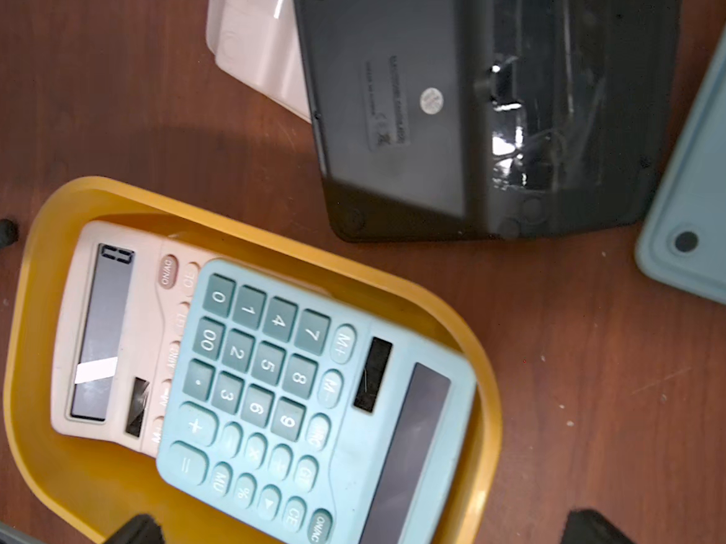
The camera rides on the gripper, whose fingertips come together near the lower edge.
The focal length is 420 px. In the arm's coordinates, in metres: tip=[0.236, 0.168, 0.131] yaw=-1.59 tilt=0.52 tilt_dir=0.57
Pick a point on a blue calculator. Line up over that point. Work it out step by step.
Blue calculator: at (295, 400)
Spot straight below the gripper: (430, 422)
Offset right in the picture ≈ -0.063 m
Offset up in the picture ≈ 0.004 m
Picture right, in the arm's axes = (cos(yaw), sin(yaw)) = (cos(-1.59), sin(-1.59)) = (-0.019, -1.000)
Picture up, in the arm's axes = (-sin(yaw), cos(yaw)) = (1.000, -0.019)
Move = offset right × picture right + offset up × picture up = -0.063 × (-0.019, -1.000) + 0.004 × (1.000, -0.019) = (0.005, 0.063) m
Goal = tip + move = (0.236, 0.168) + (0.005, 0.063) = (0.241, 0.231) m
Length of the move = √(0.005² + 0.063²) = 0.063 m
Lined up before the move (within 0.02 m)? 0.063 ≥ 0.02, so no
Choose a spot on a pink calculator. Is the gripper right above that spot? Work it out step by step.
Pink calculator: at (113, 321)
Spot straight below the gripper: (430, 422)
Offset right in the picture ≈ -0.174 m
Offset up in the picture ≈ 0.035 m
Picture right, in the arm's axes = (cos(yaw), sin(yaw)) = (cos(-1.59), sin(-1.59)) = (-0.019, -1.000)
Picture up, in the arm's axes = (-sin(yaw), cos(yaw)) = (1.000, -0.019)
Move = offset right × picture right + offset up × picture up = -0.174 × (-0.019, -1.000) + 0.035 × (1.000, -0.019) = (0.038, 0.173) m
Goal = tip + move = (0.236, 0.168) + (0.038, 0.173) = (0.274, 0.341) m
Length of the move = √(0.038² + 0.173²) = 0.177 m
Lined up (within 0.02 m)? 0.177 ≥ 0.02, so no
